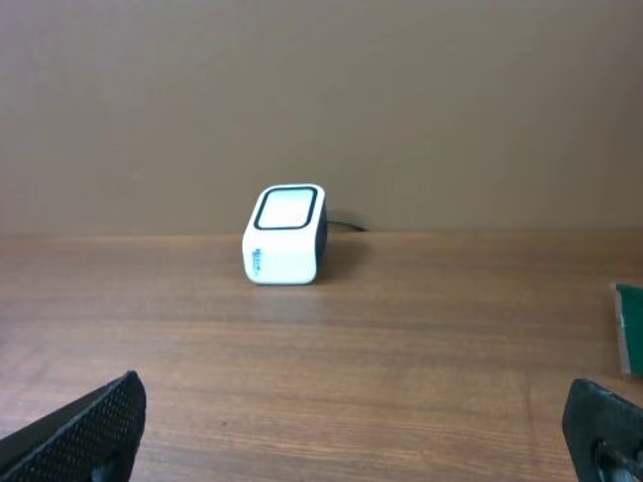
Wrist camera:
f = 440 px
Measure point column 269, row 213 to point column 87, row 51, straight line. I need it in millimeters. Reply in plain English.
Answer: I'd say 348 mm.
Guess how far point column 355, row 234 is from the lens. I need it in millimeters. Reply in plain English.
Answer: The depth is 631 mm.
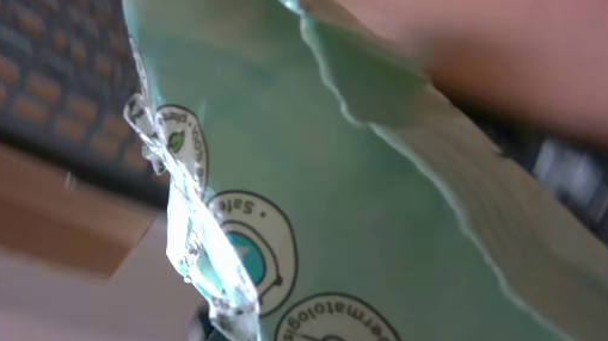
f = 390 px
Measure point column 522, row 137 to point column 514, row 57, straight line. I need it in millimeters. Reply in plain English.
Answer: I'd say 98 mm.
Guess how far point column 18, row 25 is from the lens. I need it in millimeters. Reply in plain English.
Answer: The depth is 300 mm.
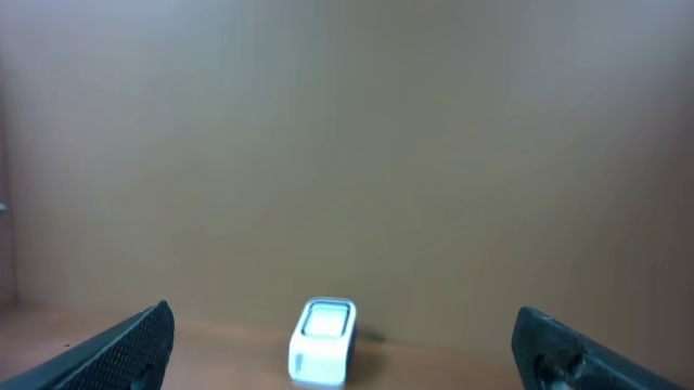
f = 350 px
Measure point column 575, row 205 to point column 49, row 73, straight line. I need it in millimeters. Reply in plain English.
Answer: I'd say 1096 mm.
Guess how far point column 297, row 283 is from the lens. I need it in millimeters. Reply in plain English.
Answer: The depth is 675 mm.
